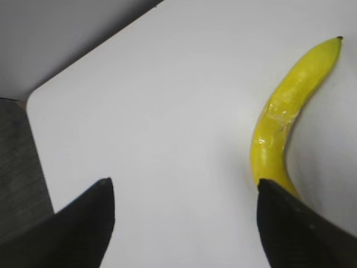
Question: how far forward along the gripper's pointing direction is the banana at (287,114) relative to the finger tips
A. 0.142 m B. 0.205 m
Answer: A

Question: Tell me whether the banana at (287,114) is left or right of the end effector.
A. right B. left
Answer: A

